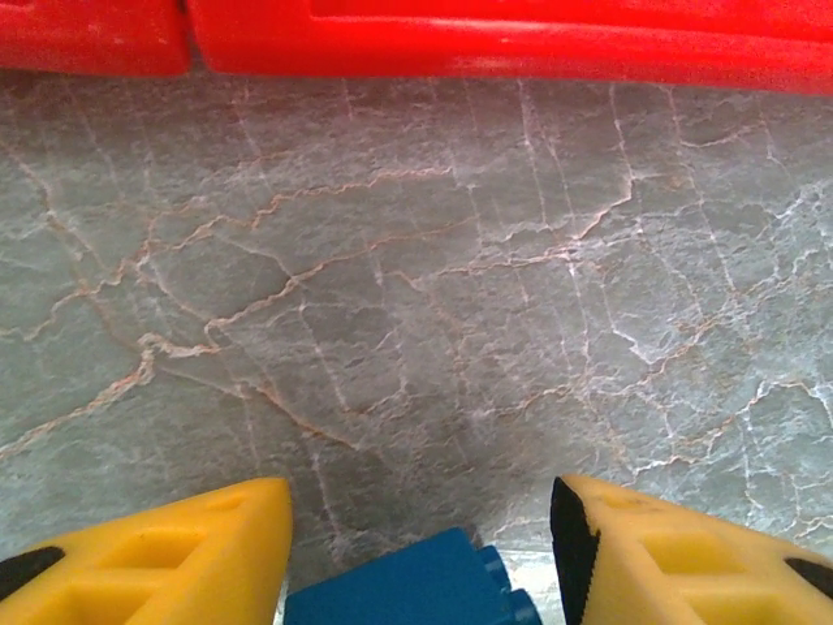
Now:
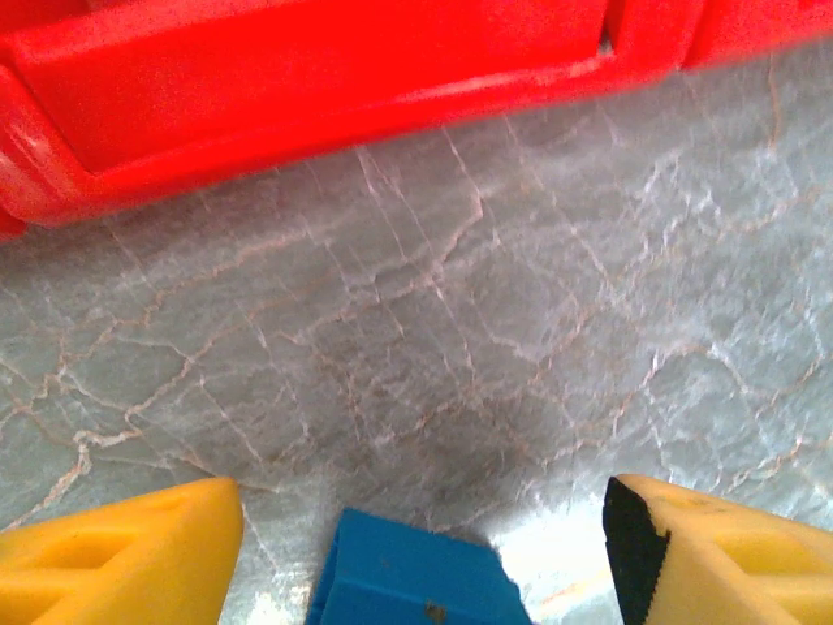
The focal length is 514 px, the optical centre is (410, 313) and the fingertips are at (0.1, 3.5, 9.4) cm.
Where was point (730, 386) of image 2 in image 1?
[824, 428]
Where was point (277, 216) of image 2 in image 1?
[424, 145]
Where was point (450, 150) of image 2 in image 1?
[613, 124]
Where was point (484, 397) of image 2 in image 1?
[592, 389]
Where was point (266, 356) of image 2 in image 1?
[378, 294]
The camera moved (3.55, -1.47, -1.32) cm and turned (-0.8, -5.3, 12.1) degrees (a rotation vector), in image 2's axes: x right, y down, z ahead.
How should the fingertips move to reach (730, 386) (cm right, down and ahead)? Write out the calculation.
Same point in image 1: (824, 428)
Lens distortion: small
Corrected for the turn = (824, 428) rotated by (0.8, 5.3, -12.1) degrees = (924, 328)
Shift in x = 924 - 730 = 194 px
Pixels from centre = 924 - 410 = 514 px
Depth = (focal length * move right - pixels from centre * move ahead) / shift = (514 * 3.55 - 514 * (-1.32)) / 194 = (1824.7 - (-678.48)) / 194 = 2503.18 / 194 = 12.9 cm
Right of the camera ≈ 8.2 cm
Down from the camera ≈ 1.8 cm
Offset = (right, down, depth) - fingertips = (8.2, 1.8, 12.9) - (0.1, 3.5, 9.4) = (8.1, -1.7, 3.5) cm
Between the fingers? no
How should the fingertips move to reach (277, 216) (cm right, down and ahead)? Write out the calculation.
Same point in image 1: (424, 145)
Lens distortion: small
Corrected for the turn = (424, 145) rotated by (0.8, 5.3, -12.1) degrees = (435, 132)
Shift in x = 435 - 277 = 158 px
Pixels from centre = 435 - 410 = 25 px
Depth = (focal length * move right - pixels from centre * move ahead) / shift = (514 * 3.55 - 25 * (-1.32)) / 158 = (1824.7 - (-33)) / 158 = 1857.7 / 158 = 11.8 cm
Right of the camera = (x - centre x) * depth / focal length = (277 - 410) * 11.8 / 514 = -3.1 cm
Down from the camera = (y - centre y) * depth / focal length = (216 - 313) * 11.8 / 514 = -2.2 cm
Offset = (right, down, depth) - fingertips = (-3.1, -2.2, 11.8) - (0.1, 3.5, 9.4) = (-3.2, -5.7, 2.4) cm
Between the fingers? no
